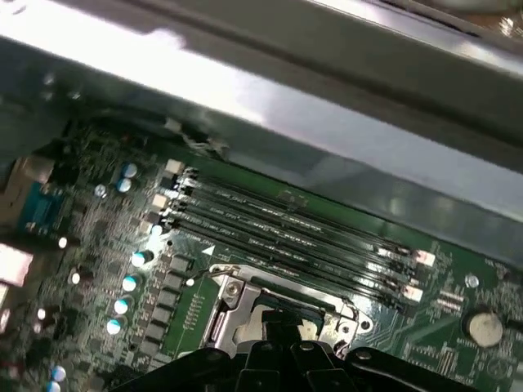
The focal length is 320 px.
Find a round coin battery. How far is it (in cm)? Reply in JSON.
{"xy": [484, 327], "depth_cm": 18.8}
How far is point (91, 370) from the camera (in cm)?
19.1
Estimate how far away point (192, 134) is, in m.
0.166
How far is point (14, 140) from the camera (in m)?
0.131
